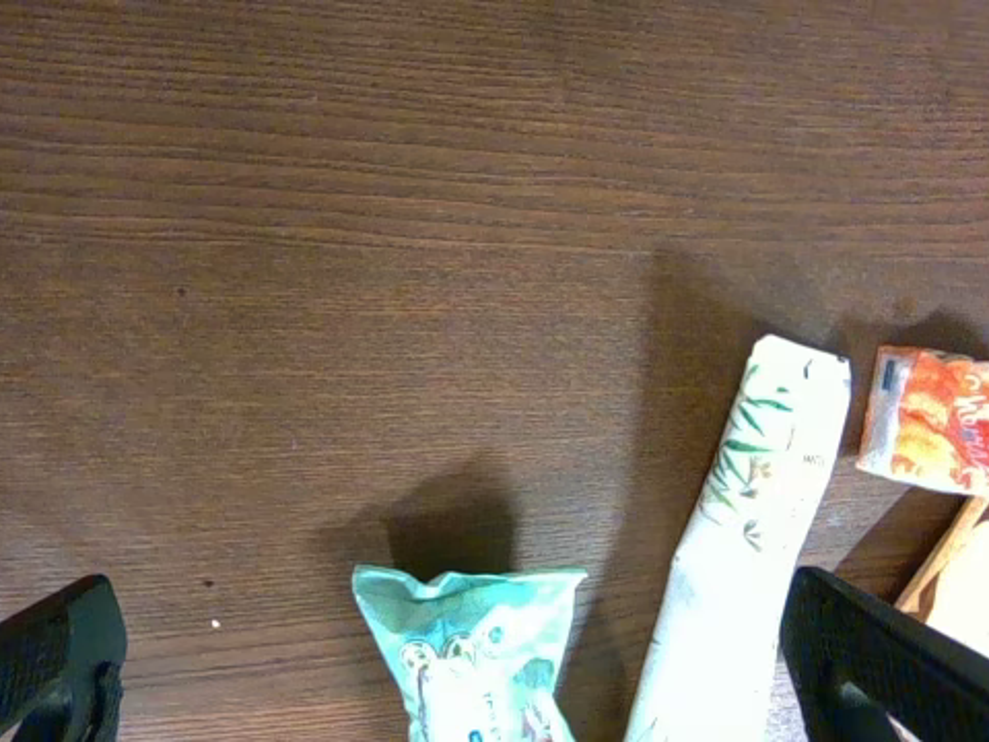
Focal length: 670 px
Query: If the image were rotated 90 degrees counterclockwise, would the white Pantene tube be below or above the orange packet located at 983,429?
Result: Below
Query: If this photo were flipped left-to-right, would the orange packet located at 983,429 appear to the left or right of the white Pantene tube?
Result: Left
